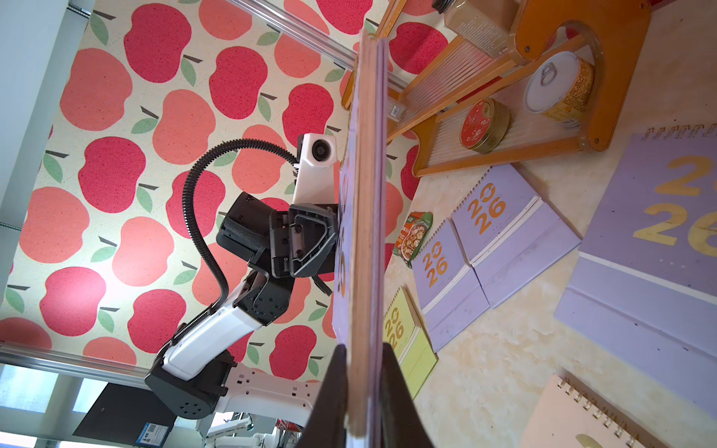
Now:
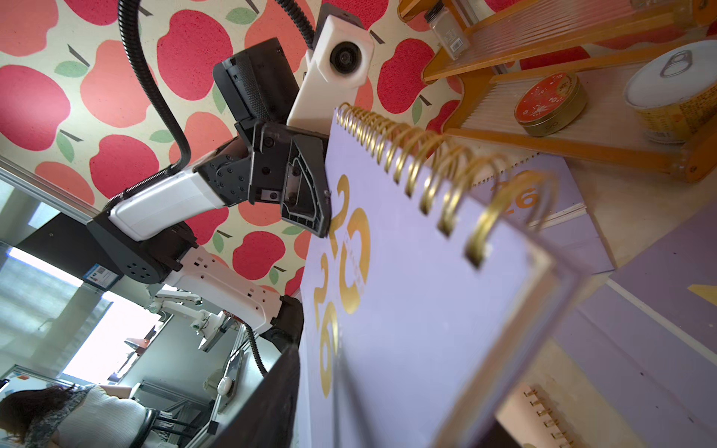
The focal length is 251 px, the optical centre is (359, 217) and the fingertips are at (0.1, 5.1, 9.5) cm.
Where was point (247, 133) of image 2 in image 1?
[259, 265]
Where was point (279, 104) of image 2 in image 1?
[269, 226]
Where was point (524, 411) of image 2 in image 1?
[564, 403]
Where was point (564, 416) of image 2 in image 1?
[598, 393]
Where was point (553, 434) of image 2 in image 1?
[594, 414]
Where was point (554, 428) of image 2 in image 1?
[593, 408]
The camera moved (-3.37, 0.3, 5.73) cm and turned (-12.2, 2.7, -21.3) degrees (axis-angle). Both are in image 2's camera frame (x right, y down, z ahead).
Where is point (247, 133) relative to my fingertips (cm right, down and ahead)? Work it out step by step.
Match in image 1: (259, 265)
Lens distortion: small, but non-square pixels can throw off triangulation
Depth ≈ 23.7 cm
Right of the camera ≈ -10.6 cm
Down from the camera ≈ -7.4 cm
From the fingertips = (right, down, depth) − fingertips = (-10.6, -7.4, 23.7) − (0.1, 5.1, 9.5) = (-10.7, -12.5, 14.2) cm
Between the fingers? no
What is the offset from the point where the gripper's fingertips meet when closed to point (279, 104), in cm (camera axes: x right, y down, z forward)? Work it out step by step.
Match in image 1: (269, 226)
Lens distortion: small, but non-square pixels can throw off triangulation
Depth ≈ 22.6 cm
Right of the camera ≈ -7.2 cm
Down from the camera ≈ -9.5 cm
From the fingertips = (right, down, depth) − fingertips = (-7.2, -9.5, 22.6) − (0.1, 5.1, 9.5) = (-7.3, -14.6, 13.1) cm
Between the fingers? no
